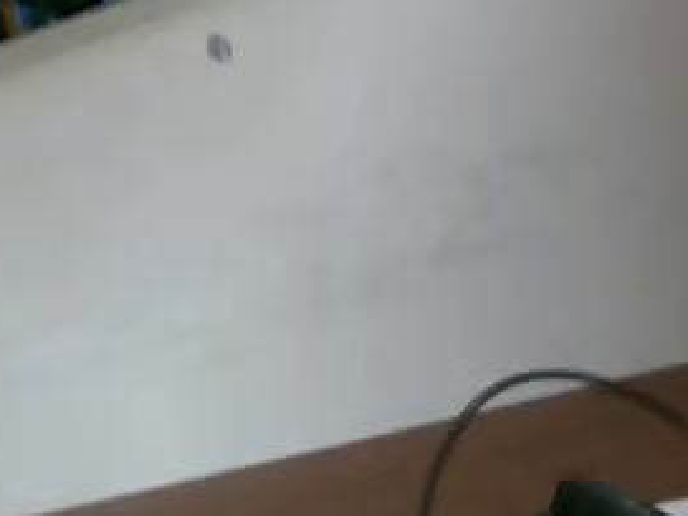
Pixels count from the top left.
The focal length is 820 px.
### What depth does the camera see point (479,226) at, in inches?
The camera is 25.5in from point (479,226).

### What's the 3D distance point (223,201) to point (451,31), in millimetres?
The distance is about 205mm.

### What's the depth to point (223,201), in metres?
Looks like 0.625m.

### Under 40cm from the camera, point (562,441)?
No

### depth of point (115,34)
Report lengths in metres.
Close to 0.584m.

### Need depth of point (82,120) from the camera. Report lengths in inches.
It's roughly 23.5in from the lens.

